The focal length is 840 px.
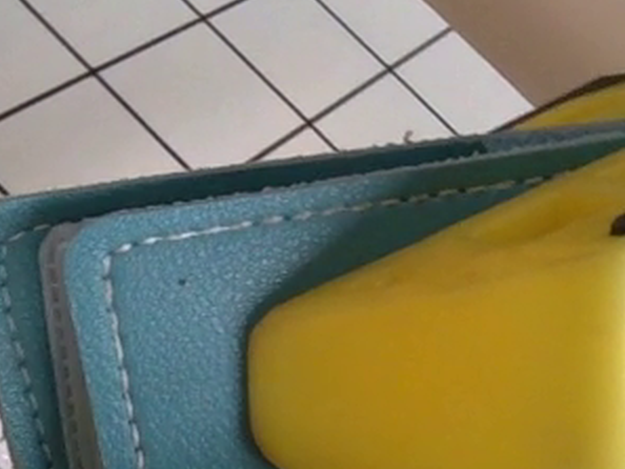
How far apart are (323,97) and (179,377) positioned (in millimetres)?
505

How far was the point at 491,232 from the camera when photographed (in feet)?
0.262

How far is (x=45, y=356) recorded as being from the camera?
0.087 metres

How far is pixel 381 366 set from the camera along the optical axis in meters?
0.074

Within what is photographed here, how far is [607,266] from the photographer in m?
0.063

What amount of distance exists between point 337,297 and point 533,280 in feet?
0.062

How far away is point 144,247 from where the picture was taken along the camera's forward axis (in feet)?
0.254

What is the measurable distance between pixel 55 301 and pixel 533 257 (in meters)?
0.045

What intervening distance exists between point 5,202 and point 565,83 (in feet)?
2.245

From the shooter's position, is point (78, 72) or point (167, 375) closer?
point (167, 375)

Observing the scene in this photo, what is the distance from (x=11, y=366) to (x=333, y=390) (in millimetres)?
36

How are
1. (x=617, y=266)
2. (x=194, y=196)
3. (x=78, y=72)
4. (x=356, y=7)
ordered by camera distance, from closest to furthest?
(x=617, y=266) → (x=194, y=196) → (x=78, y=72) → (x=356, y=7)

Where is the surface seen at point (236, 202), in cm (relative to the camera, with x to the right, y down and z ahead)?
(-0.7, -0.3, 8.1)

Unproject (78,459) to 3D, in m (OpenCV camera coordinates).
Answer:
(-0.025, 0.024, 0.084)

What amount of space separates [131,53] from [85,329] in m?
0.466

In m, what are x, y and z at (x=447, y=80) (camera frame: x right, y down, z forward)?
(0.098, -0.111, 0.643)

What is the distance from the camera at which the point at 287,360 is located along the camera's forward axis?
79mm

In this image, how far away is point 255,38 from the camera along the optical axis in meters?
0.575

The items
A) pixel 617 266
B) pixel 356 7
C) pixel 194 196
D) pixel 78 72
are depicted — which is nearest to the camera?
pixel 617 266

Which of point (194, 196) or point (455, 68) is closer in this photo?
point (194, 196)

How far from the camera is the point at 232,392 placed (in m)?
0.081

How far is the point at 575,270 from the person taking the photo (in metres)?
0.064
